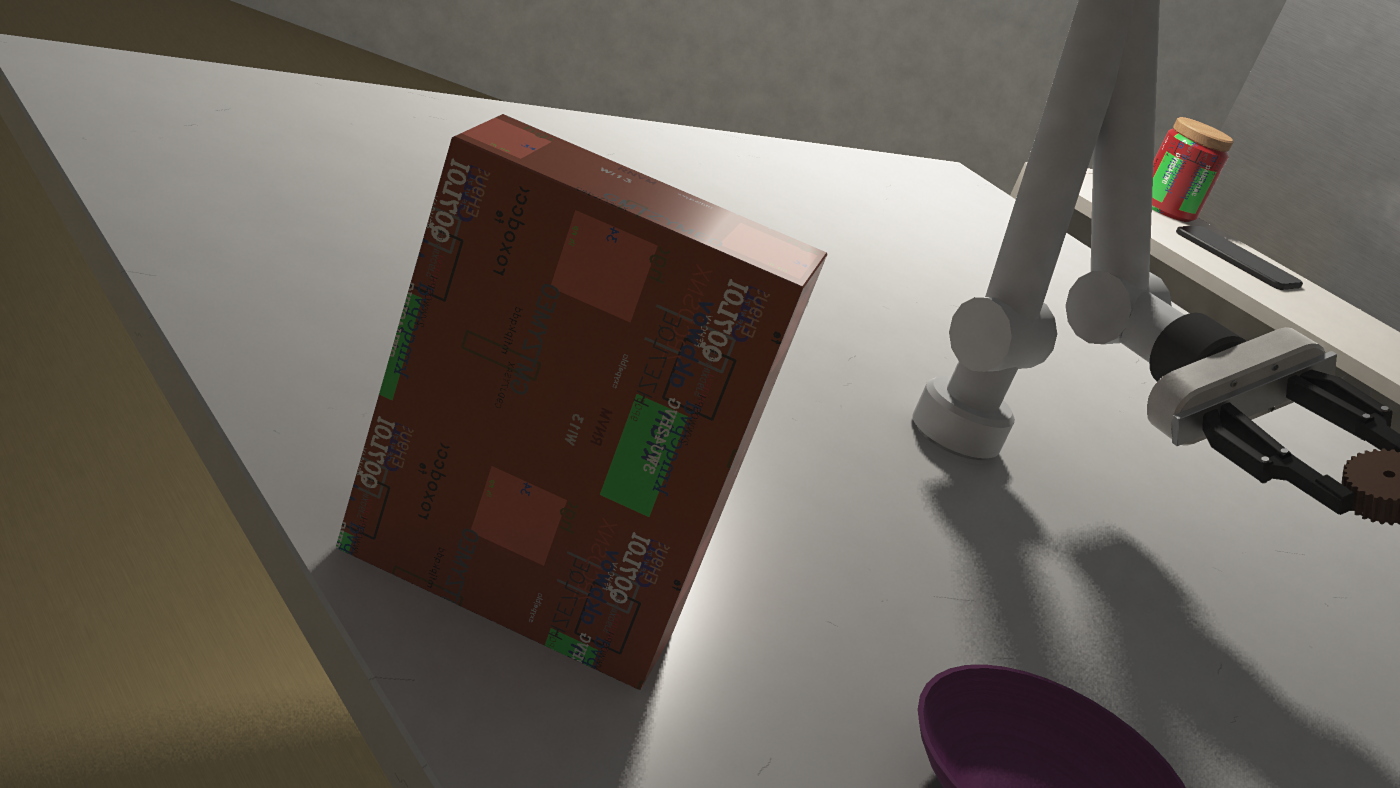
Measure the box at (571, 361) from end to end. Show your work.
True span: about 23.2 cm
Endpoints: (470, 610), (647, 176)
Span in the image = sqrt((647 - 470)^2 + (610 - 176)^2) = 469 px
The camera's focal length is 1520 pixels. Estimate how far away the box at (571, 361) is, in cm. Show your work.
Depth = focal length * true span / span in the image = 1520 * 23.2 / 469 = 75.2 cm
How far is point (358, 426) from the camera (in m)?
0.87
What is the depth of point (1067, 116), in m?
1.05
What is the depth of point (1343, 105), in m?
2.18
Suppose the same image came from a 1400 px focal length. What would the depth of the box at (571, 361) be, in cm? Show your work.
Depth = focal length * true span / span in the image = 1400 * 23.2 / 469 = 69.3 cm
